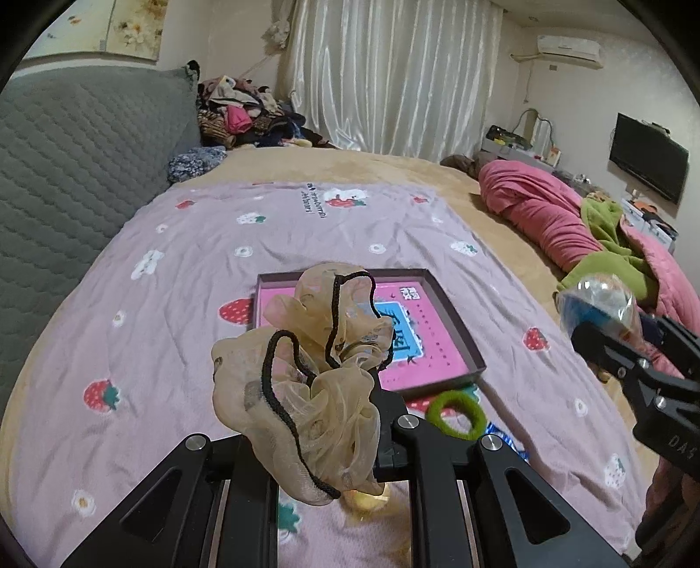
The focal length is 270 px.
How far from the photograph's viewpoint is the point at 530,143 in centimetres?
232.2

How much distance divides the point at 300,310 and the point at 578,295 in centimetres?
14.3

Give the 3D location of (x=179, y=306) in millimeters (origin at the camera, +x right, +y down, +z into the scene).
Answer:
(-269, 11, 379)

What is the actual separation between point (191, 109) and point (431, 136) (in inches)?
90.97

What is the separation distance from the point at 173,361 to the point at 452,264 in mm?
549

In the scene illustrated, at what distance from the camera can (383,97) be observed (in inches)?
78.41

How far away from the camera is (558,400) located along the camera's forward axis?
1.000 feet

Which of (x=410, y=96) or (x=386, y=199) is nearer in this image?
(x=386, y=199)

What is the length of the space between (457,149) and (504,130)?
0.693 metres

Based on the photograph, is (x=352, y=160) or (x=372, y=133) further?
(x=372, y=133)

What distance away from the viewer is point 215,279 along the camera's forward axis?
0.435 m

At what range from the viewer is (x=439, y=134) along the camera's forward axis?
2.379 metres

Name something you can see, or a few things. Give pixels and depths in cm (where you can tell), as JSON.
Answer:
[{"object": "shallow dark box", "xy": [457, 323], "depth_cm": 40.1}, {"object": "lilac bedspread", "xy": [174, 306], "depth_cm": 37.7}, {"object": "beige gauze scrunchie", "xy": [315, 375]}]

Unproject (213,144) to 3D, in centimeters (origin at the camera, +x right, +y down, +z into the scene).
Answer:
(-79.3, -93.1, 128.9)

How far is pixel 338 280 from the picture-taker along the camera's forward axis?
116mm

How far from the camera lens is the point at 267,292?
1.407 ft

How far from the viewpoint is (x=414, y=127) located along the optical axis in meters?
2.272

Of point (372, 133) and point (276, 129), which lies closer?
point (276, 129)
